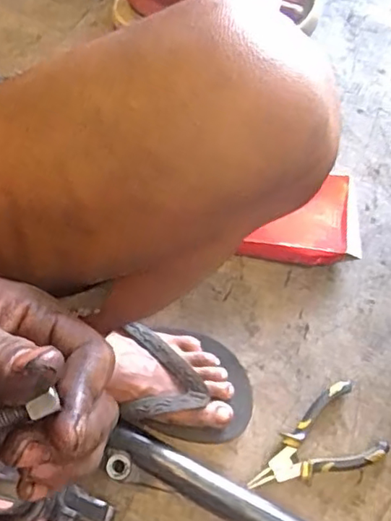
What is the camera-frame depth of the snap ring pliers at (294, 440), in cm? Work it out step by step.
Edge pixels: (248, 486), (388, 446)
Real span across the view ≈ 15.0 cm
Span in pixels = √((388 - 248)² + (486 - 446)²) = 146 px
Focal length ≈ 560 px
Depth = focal length · real span / span in pixels = 560 · 15.0 / 146 = 57.5 cm
